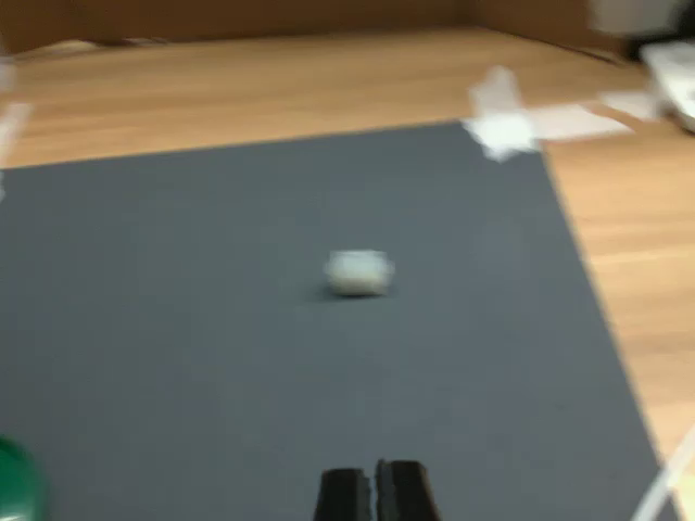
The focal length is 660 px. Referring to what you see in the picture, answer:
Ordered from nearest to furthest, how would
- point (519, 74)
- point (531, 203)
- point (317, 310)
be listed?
1. point (317, 310)
2. point (531, 203)
3. point (519, 74)

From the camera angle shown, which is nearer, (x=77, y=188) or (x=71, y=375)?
(x=71, y=375)

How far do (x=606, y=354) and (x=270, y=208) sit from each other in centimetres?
20.7

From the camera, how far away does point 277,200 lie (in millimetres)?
411

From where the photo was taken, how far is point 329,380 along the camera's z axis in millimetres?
326

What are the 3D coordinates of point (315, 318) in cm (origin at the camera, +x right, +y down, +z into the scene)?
(-1.8, 3.0, 35.0)

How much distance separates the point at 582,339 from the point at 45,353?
0.907ft

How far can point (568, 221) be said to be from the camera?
38.1 cm

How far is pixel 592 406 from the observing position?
12.09 inches

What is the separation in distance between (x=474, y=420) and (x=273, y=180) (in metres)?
0.201

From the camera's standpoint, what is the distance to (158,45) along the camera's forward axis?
0.539 m

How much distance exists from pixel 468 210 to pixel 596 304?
0.092m

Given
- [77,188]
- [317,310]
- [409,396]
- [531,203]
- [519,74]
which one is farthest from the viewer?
[519,74]

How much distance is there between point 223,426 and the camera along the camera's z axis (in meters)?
0.314

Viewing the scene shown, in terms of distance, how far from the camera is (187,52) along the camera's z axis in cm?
52.9

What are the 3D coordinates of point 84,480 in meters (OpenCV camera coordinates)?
(-0.120, 0.099, 0.302)

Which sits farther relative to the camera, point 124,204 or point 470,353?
point 124,204

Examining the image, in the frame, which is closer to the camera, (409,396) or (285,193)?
(409,396)

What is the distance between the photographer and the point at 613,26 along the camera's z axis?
46.6 centimetres

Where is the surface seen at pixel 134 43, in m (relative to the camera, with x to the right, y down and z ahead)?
(-0.175, -0.177, 0.541)

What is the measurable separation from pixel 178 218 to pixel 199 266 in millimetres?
44

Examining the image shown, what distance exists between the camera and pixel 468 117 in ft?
1.472

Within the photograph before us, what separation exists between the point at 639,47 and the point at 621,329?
24.2cm
